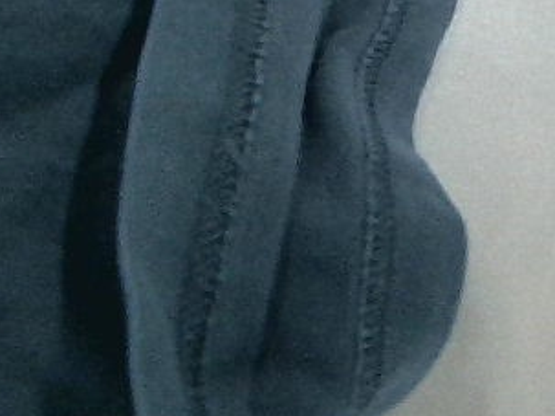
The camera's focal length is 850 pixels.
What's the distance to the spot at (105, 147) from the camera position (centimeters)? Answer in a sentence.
Relative to the camera, the spot at (105, 147) sits at a depth of 17.1 cm.
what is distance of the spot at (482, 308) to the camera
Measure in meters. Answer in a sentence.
The depth of the spot at (482, 308) is 0.196 m.
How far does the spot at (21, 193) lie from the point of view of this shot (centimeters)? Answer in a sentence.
The distance between the lens and the spot at (21, 193) is 16.8 cm.
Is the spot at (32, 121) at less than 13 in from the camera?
yes
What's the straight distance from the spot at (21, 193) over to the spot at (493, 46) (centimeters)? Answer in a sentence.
The direct distance between the spot at (21, 193) and the spot at (493, 46) works out to 11.4 cm.
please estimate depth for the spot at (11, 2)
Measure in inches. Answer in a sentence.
The z-distance from the camera to the spot at (11, 2) is 6.7 in.
